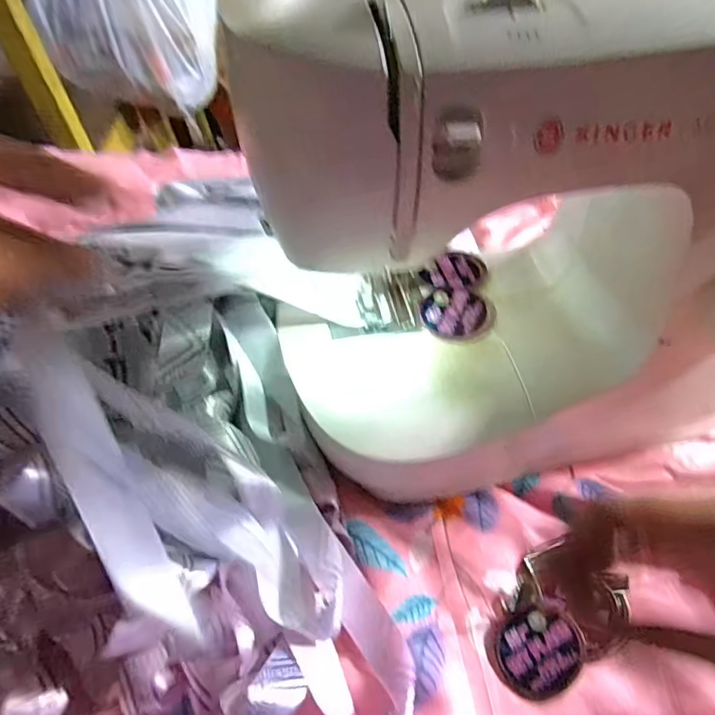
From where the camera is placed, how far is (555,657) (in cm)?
29.6

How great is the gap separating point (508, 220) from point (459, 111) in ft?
1.289

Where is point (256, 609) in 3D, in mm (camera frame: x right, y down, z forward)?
(-52, 140, 309)

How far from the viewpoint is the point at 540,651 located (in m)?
0.300

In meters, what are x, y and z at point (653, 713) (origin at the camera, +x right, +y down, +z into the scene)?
(0.165, 0.197, 0.273)

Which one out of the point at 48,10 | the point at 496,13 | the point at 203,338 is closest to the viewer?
the point at 496,13

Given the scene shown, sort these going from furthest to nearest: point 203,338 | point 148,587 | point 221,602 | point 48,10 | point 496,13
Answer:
point 48,10 > point 203,338 > point 221,602 > point 148,587 > point 496,13

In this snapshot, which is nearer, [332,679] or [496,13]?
[496,13]

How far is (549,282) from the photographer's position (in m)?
0.390

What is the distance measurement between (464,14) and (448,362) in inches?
7.49

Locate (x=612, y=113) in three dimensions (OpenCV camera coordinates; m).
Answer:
(0.118, -0.110, 0.240)

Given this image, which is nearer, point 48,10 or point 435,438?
point 435,438

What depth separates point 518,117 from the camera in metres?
0.236

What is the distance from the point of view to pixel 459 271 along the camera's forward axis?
40.9 centimetres

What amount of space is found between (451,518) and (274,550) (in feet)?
0.388

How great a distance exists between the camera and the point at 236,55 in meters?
0.242

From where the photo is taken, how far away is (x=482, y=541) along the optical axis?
13.83 inches

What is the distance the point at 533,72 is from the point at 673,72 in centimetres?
7.2

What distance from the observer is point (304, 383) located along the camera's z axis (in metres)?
0.349

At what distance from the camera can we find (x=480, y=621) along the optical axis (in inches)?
12.47

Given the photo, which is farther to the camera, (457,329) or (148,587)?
(457,329)

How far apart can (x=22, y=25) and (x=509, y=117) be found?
0.829m

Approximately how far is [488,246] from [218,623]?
42.8 centimetres
